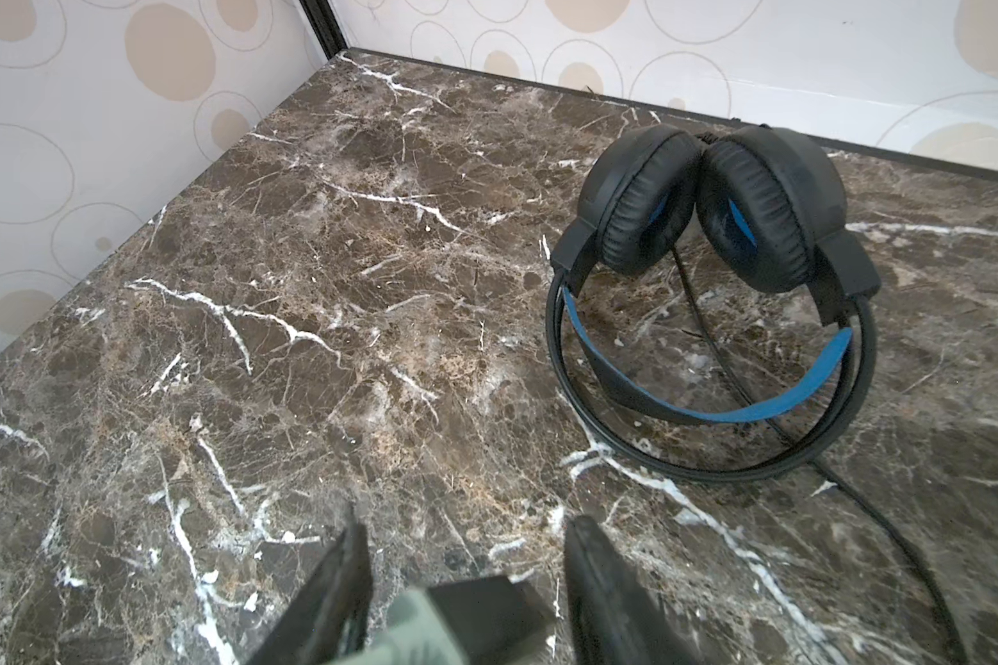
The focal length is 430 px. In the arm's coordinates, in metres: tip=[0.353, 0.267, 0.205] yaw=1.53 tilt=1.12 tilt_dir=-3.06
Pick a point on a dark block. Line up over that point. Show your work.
Dark block: pixel (494, 614)
Going straight down, the gripper lands at: (544, 597)
Offset right in the image: about 0.007 m, after correcting for the viewing angle (in raw pixels, the point is left of the landing spot)
Offset up in the image: about -0.012 m
Image right, in the arm's axes = (cos(yaw), sin(yaw)) = (cos(1.53), sin(1.53)) = (0.041, 0.999)
Image up, in the arm's axes = (-sin(yaw), cos(yaw)) = (-0.999, 0.041)
Move = offset right * image right + offset up * image up = 0.007 * (0.041, 0.999) + (-0.012) * (-0.999, 0.041) = (0.012, 0.007) m
New position = tip + move = (0.353, 0.267) + (0.012, 0.007) = (0.365, 0.274) m
Length of the move = sqrt(0.012^2 + 0.007^2) = 0.014 m
Lined up before the move (within 0.02 m)? 0.014 < 0.02, so yes
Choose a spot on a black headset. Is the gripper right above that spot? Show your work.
Black headset: pixel (762, 217)
Going straight down, the gripper lands at: (544, 597)
Offset right in the image: about 0.152 m
Offset up in the image: about 0.167 m
Image right, in the arm's axes = (cos(yaw), sin(yaw)) = (cos(1.53), sin(1.53)) = (0.041, 0.999)
Image up, in the arm's axes = (-sin(yaw), cos(yaw)) = (-0.999, 0.041)
Move = offset right * image right + offset up * image up = 0.152 * (0.041, 0.999) + 0.167 * (-0.999, 0.041) = (-0.161, 0.159) m
New position = tip + move = (0.353, 0.267) + (-0.161, 0.159) = (0.192, 0.426) m
Length of the move = sqrt((-0.161)^2 + 0.159^2) = 0.226 m
Lined up (within 0.02 m)? 0.226 >= 0.02, so no
